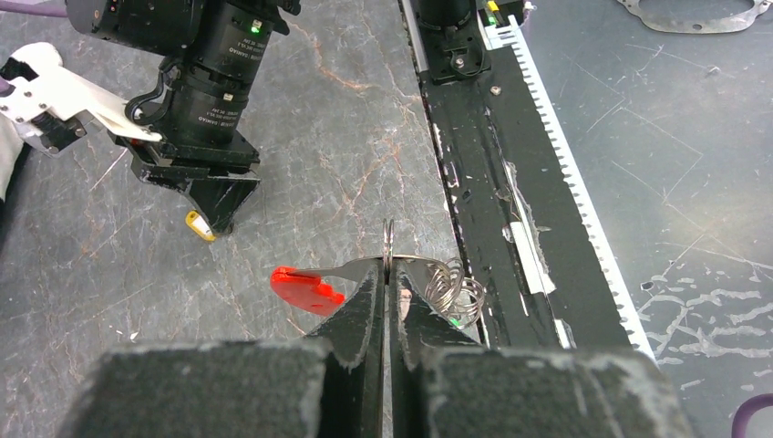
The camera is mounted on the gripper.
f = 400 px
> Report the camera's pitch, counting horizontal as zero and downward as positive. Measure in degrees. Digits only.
64
